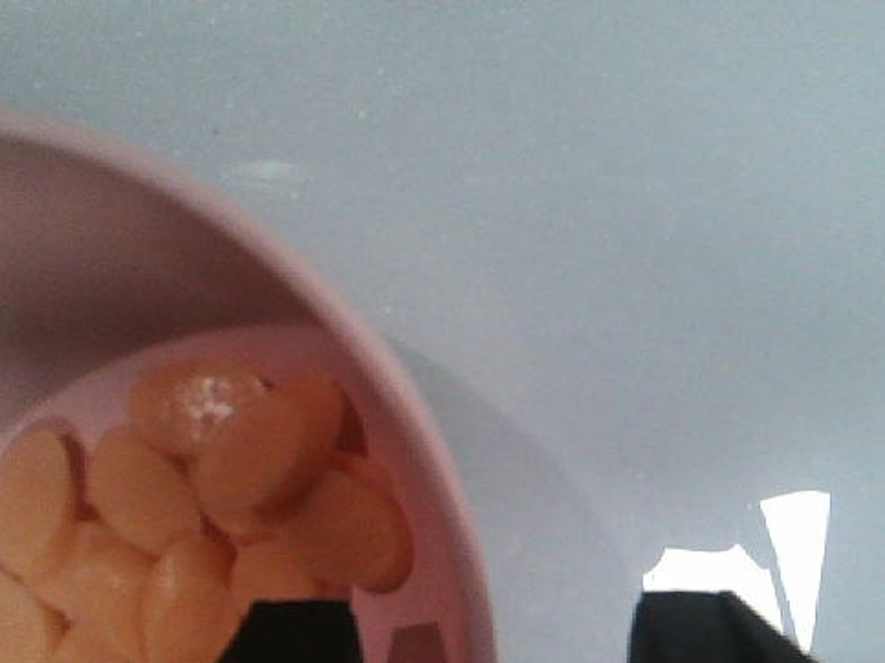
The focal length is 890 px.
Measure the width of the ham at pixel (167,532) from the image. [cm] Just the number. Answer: 2.1
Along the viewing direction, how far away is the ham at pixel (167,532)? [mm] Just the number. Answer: 154
